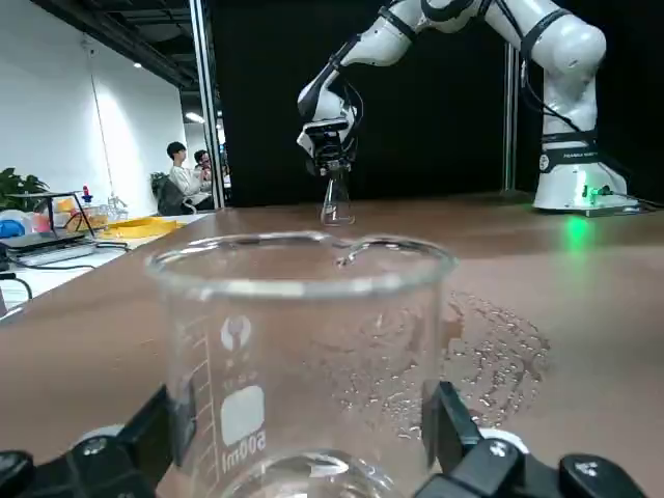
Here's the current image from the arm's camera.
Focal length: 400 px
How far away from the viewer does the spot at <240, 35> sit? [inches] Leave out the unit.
57.1

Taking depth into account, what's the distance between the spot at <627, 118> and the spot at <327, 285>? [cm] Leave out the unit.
110.3

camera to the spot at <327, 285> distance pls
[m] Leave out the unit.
0.138

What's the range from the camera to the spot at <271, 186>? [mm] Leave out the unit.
1587

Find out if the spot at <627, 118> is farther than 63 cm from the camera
yes

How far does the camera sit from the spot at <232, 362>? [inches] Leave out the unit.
5.2

